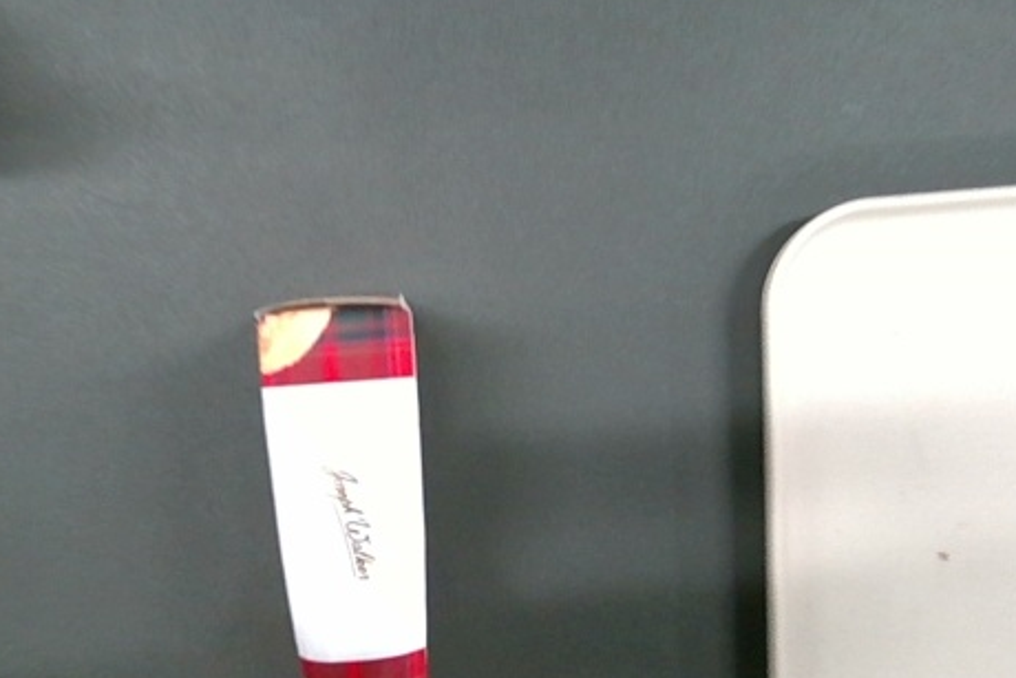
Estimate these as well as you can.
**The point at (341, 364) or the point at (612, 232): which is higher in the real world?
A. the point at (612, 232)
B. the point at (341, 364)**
B

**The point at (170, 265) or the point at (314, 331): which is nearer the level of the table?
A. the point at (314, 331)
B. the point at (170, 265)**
B

